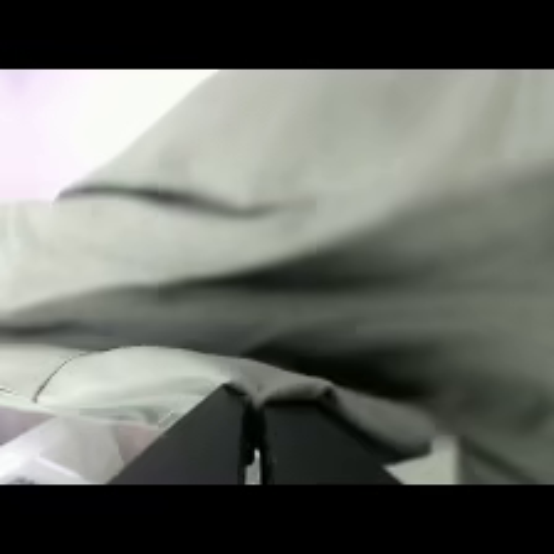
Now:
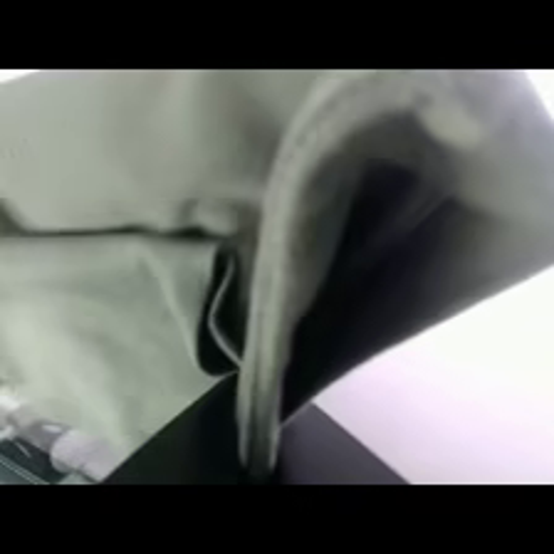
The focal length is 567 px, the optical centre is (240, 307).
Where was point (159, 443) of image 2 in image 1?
on the gripper
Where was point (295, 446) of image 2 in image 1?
on the gripper
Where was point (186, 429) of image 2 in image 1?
on the gripper
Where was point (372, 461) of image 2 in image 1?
on the gripper
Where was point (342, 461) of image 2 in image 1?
on the gripper
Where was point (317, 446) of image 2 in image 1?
on the gripper
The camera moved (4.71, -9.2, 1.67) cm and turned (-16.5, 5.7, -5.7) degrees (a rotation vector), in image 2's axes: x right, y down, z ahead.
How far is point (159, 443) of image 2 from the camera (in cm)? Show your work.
Match in image 1: it moves with the camera, so can't triangulate
Depth by eye ≈ 11.4 cm
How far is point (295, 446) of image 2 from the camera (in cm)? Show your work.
Match in image 1: it moves with the camera, so can't triangulate
Depth by eye ≈ 11.2 cm
